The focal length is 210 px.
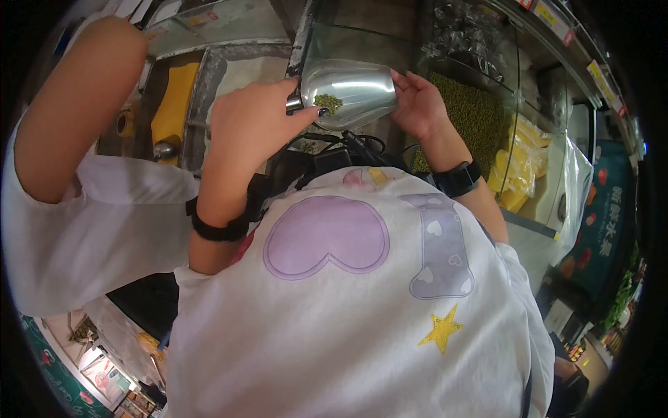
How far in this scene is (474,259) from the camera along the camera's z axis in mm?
120

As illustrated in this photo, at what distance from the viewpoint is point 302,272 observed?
0.129m

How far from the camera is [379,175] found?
0.766 feet

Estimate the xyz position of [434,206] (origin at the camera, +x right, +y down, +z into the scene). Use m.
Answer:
(0.082, -0.003, 0.147)

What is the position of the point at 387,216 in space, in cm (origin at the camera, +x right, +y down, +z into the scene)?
(4.3, 0.4, 14.3)

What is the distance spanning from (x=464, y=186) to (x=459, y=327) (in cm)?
17.7

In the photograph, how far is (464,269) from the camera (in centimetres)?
11.7

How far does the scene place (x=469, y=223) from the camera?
0.136 meters

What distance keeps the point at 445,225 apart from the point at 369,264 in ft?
0.206

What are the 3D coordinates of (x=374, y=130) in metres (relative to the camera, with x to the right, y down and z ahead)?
(0.147, -0.241, 0.605)

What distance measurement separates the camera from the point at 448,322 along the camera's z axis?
109 mm

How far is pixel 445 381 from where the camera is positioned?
8.7 centimetres

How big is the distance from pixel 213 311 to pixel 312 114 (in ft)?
0.669

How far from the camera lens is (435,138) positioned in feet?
0.778

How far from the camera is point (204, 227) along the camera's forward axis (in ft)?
0.697
